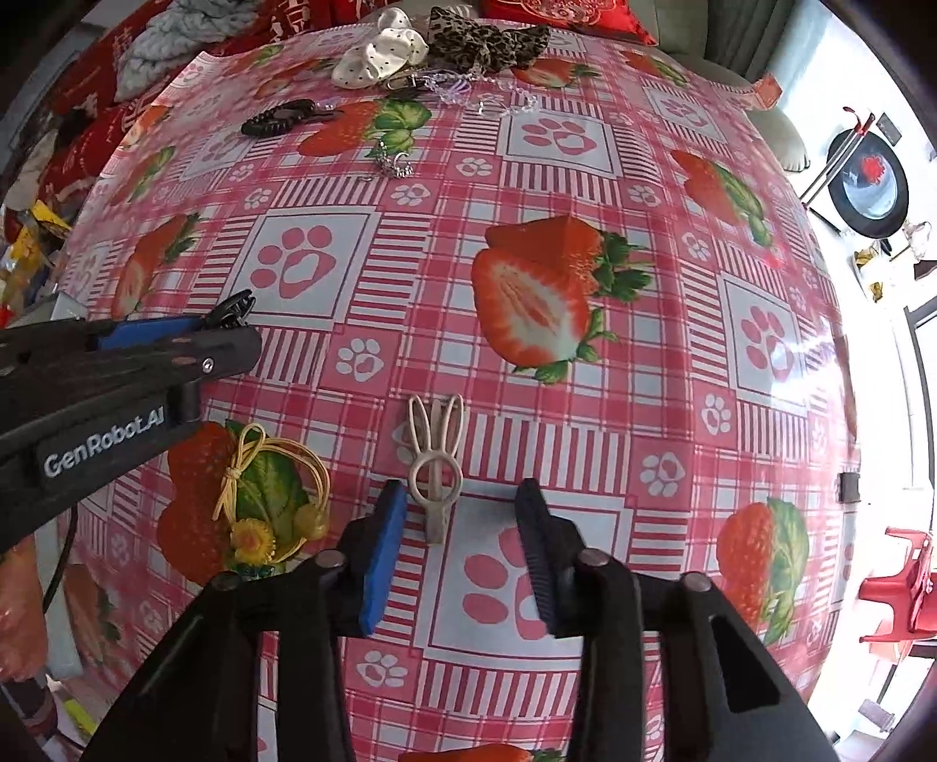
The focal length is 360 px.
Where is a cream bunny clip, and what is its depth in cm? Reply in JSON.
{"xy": [440, 451], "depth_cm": 12.6}
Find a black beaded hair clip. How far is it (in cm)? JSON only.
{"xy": [278, 120], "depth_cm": 18.0}
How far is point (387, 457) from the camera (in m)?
0.131
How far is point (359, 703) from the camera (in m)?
0.105
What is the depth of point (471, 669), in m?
0.109
